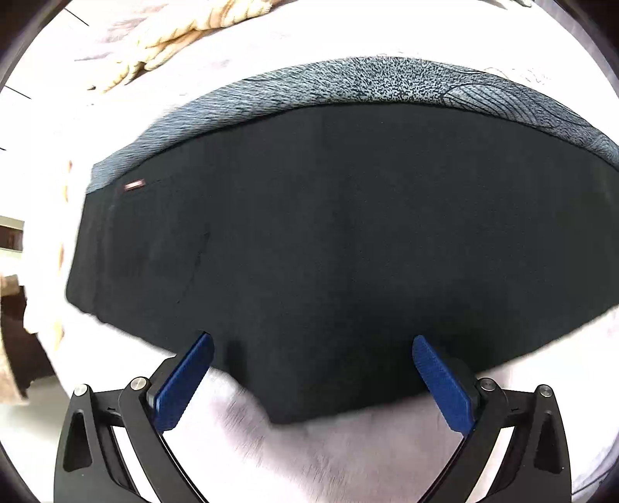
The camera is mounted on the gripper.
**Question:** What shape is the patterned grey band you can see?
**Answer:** It is a long, curved strip that arches like a shallow bow.

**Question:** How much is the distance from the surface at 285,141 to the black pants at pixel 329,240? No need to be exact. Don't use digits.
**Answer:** six centimetres

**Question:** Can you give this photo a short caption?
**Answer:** Folded dark garment on a pale surface

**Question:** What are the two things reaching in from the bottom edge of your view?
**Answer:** They are the black gripper fingers with blue pads on their inner sides.

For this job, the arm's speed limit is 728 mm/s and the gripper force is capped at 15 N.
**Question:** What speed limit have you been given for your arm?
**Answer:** My arm's speed limit is 728 mm/s.

